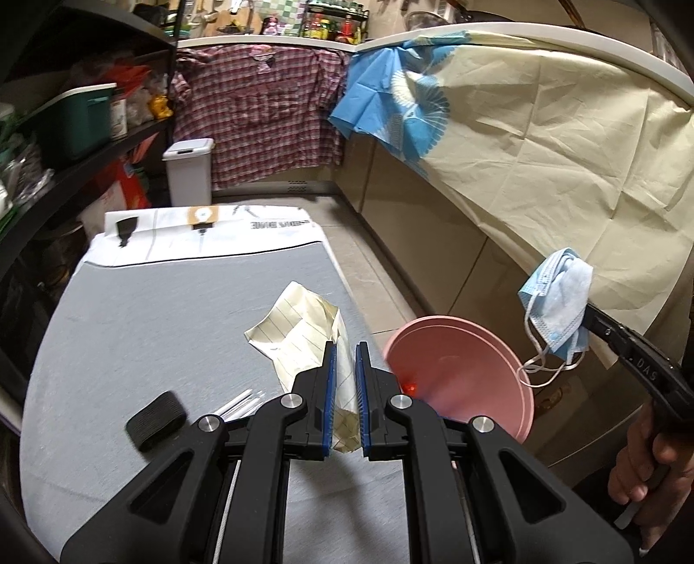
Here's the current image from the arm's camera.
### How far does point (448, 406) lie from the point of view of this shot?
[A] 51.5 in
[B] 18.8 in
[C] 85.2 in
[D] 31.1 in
B

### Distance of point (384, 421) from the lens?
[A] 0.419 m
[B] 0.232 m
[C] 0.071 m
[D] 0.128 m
C

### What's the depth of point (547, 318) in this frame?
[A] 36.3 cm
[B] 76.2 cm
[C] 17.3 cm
C

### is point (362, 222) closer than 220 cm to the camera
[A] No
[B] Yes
B

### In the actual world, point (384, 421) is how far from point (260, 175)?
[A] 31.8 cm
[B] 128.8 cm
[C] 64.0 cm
B

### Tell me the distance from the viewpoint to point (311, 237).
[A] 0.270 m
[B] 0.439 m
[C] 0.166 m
B

